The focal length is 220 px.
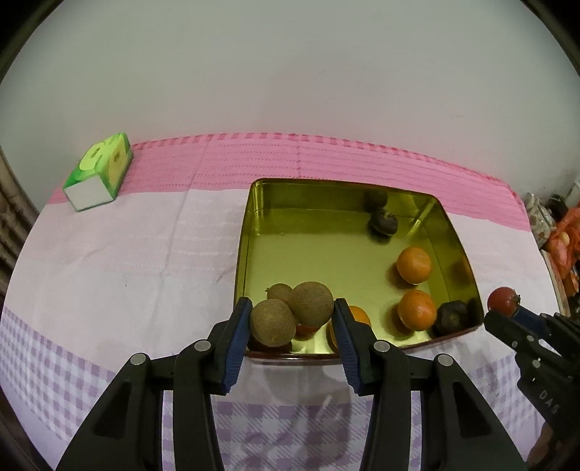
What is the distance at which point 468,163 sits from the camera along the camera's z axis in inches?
15.06

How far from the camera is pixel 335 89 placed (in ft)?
1.01

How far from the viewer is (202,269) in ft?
0.73

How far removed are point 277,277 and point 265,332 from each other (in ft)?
0.40

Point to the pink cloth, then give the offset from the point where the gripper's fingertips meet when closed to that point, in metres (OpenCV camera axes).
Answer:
(326, 155), offset (0.060, -0.185, 0.221)

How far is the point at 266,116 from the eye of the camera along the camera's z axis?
35.2cm

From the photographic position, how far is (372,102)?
1.053 ft

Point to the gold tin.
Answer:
[253, 202]

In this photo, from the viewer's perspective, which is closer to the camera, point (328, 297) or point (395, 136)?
point (328, 297)

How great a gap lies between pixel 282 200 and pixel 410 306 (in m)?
0.18

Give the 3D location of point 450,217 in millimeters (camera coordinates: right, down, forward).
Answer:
(264, -45, 298)

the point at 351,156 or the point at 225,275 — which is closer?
the point at 225,275

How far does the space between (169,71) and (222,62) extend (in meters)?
0.10

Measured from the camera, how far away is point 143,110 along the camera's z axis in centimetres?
31.0

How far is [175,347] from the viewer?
0.569 feet

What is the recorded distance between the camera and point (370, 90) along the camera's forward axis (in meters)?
0.30

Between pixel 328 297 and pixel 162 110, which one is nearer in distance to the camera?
pixel 328 297

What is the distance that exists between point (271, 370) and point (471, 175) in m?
0.56

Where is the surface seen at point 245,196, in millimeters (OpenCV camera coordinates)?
(-60, -63, 284)
